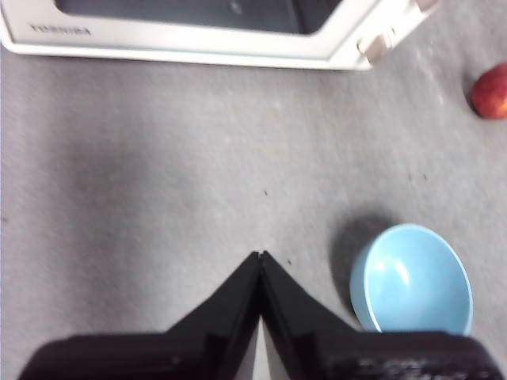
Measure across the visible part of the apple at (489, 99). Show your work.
Actual span ≈ 6.7 cm
Opposite edges: (489, 70), (489, 118)
Span in pixels = 118 - 70 = 48 px
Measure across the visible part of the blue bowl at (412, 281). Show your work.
Actual span ≈ 11.8 cm
Opposite edges: (350, 275), (468, 280)
Span in pixels = sqrt((468 - 350)^2 + (280 - 275)^2) = 118 px
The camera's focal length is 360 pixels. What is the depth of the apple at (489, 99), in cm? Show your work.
Depth = focal length * actual span / span in pixels = 360 * 6.7 / 48 = 50.2 cm
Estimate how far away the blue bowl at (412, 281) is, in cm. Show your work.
Depth = focal length * actual span / span in pixels = 360 * 11.8 / 118 = 36.0 cm
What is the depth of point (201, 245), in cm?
32.3
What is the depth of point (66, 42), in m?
0.294
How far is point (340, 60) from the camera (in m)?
0.398
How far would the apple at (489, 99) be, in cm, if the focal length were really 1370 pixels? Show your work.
Depth = focal length * actual span / span in pixels = 1370 * 6.7 / 48 = 191.2 cm
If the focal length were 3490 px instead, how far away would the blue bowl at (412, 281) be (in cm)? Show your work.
Depth = focal length * actual span / span in pixels = 3490 * 11.8 / 118 = 349.0 cm
